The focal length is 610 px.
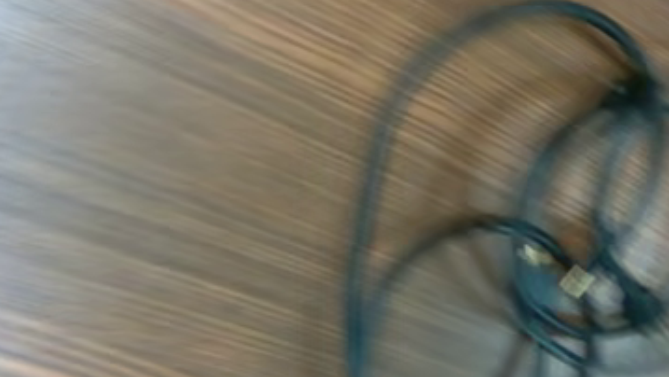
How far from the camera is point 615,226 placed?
0.264m

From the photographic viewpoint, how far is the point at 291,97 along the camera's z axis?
0.761 feet

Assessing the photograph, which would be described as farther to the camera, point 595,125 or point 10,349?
point 595,125

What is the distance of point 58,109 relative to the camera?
219 mm

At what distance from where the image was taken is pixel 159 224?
23.0cm

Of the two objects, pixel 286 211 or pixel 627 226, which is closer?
pixel 286 211

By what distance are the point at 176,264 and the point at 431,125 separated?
0.112m

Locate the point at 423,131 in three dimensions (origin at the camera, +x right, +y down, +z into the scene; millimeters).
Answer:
(36, -23, 242)

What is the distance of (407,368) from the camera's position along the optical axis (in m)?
0.255

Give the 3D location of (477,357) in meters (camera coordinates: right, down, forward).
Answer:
(0.064, 0.075, 0.260)

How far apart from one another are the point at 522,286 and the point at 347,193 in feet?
0.295

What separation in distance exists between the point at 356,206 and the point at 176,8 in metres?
0.096

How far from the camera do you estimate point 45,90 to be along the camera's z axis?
218mm

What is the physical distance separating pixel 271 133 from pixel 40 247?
0.294ft

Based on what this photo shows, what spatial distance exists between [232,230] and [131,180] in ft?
0.129

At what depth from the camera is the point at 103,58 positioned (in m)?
0.220

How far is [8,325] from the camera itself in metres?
0.226

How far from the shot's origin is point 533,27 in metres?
0.244

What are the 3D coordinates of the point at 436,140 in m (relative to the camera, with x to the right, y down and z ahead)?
(0.042, -0.019, 0.244)

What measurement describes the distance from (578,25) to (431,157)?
0.277 feet

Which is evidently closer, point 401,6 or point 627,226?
point 401,6
